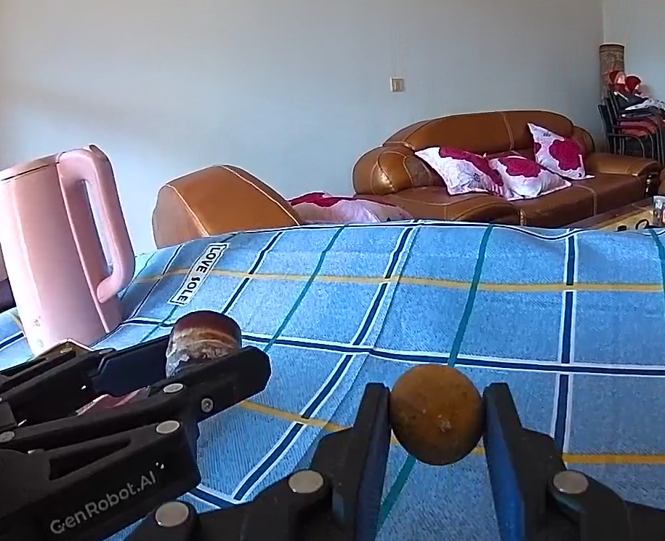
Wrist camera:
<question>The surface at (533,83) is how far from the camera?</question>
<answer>3.16 metres</answer>
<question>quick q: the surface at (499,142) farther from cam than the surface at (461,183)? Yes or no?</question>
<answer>yes</answer>
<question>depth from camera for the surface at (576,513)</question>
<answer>0.06 metres</answer>
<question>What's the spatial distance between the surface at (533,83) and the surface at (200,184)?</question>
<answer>2.97 metres</answer>
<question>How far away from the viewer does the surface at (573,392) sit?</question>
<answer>0.24 metres</answer>
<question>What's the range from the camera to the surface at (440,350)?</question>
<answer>0.31 metres</answer>
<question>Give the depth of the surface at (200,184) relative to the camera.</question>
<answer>1.38 metres</answer>
